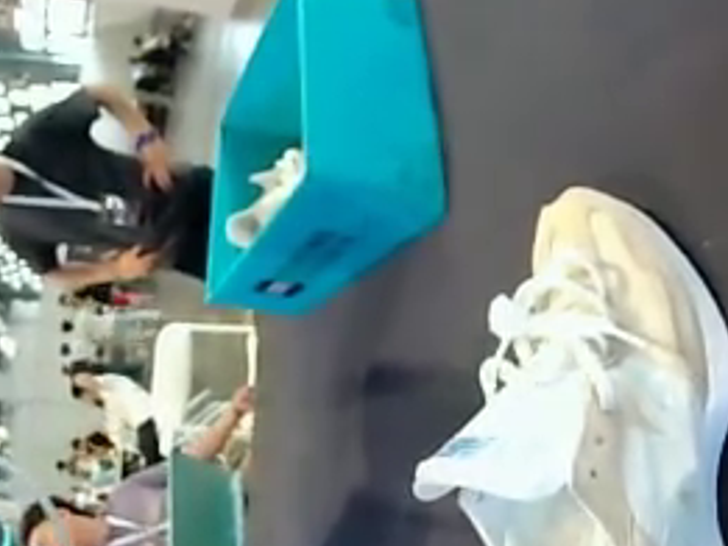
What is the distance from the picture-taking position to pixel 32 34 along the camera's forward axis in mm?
5459

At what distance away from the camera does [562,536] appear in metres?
0.253

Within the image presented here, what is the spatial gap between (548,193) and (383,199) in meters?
0.155

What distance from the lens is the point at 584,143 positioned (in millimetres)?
388

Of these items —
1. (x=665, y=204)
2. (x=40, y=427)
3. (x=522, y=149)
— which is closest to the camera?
(x=665, y=204)

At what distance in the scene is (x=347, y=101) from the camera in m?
0.523

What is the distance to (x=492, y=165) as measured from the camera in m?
0.483

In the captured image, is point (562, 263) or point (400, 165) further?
point (400, 165)

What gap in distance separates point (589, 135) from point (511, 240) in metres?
0.107

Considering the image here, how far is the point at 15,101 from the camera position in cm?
601.4

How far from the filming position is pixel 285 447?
80.9 centimetres

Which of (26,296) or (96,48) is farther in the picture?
(26,296)

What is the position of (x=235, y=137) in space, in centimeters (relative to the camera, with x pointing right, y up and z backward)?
(-18.9, 21.5, -88.6)

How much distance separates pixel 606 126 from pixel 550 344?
0.185 meters

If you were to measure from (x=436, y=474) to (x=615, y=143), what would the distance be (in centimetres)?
26.1

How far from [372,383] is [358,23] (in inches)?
14.77

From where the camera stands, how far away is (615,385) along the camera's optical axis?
9.11 inches

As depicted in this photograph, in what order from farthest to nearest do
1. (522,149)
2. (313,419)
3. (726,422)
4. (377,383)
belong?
1. (313,419)
2. (377,383)
3. (522,149)
4. (726,422)

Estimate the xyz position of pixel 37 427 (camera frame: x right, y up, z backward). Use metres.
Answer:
(-3.685, -1.680, -5.751)

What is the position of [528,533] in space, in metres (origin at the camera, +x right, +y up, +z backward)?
(0.084, -0.118, -0.255)

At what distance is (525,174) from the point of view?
44.1 centimetres

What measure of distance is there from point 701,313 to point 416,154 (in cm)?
32.7

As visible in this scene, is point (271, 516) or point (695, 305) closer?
point (695, 305)
